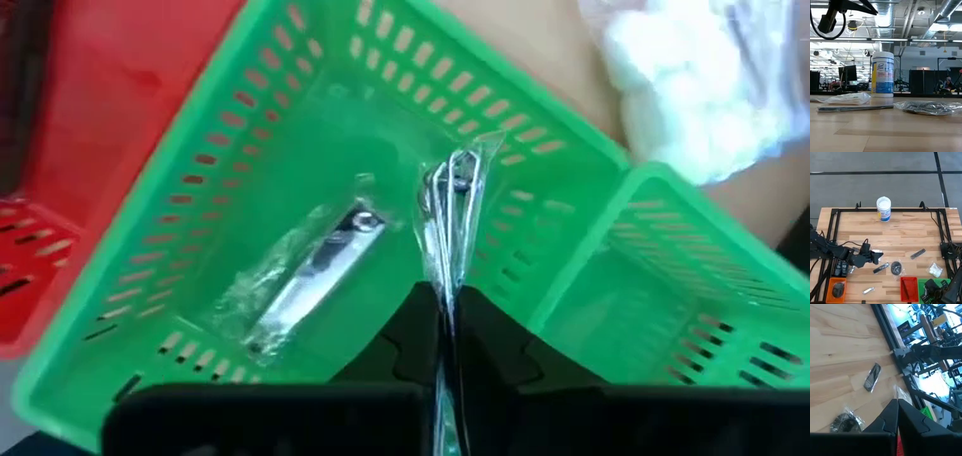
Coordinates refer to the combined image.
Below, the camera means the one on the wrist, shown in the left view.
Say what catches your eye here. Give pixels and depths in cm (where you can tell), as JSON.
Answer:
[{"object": "silvery nail clipper", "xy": [310, 272], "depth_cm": 16.0}, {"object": "green tray", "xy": [228, 188], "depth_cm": 15.3}, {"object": "clear packet", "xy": [451, 217]}]

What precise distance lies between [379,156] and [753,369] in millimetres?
169

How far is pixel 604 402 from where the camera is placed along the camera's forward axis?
0.120 ft

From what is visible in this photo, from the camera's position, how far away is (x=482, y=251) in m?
0.17

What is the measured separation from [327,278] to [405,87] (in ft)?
0.26

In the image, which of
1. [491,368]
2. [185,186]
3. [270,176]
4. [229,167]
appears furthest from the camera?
[270,176]

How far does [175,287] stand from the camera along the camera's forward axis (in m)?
0.16

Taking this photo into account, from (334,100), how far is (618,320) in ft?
0.52

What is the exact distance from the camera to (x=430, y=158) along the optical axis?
0.545ft

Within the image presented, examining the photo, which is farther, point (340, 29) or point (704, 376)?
point (704, 376)

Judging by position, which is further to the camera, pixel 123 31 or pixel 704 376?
pixel 704 376

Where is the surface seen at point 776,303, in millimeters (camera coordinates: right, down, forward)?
(132, 26, 144)

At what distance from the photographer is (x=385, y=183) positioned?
0.545ft

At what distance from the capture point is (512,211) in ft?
0.52

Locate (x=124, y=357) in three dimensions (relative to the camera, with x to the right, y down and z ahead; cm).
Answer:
(-9.3, 4.2, 13.5)

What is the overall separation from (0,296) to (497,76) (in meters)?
0.15

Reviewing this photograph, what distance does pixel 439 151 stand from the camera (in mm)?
166

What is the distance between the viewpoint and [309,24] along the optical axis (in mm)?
129
